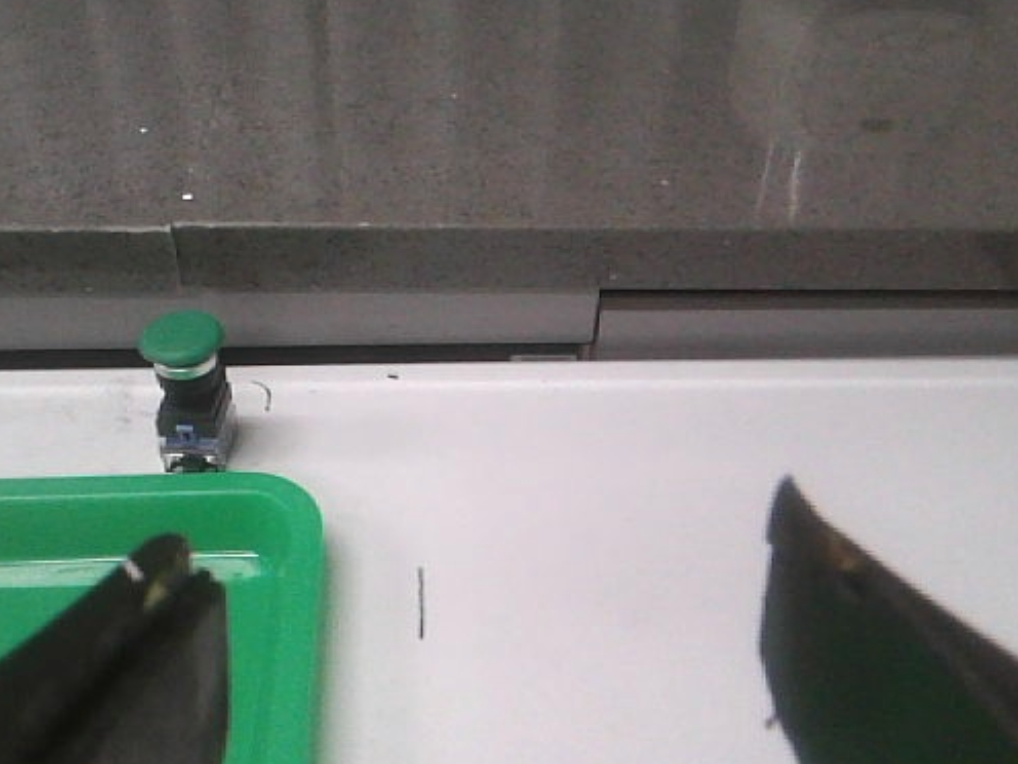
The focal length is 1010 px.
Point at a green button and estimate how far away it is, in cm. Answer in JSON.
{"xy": [181, 337], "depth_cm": 47.3}
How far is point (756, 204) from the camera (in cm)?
55.2
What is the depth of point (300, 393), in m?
0.557
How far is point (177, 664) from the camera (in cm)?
10.2
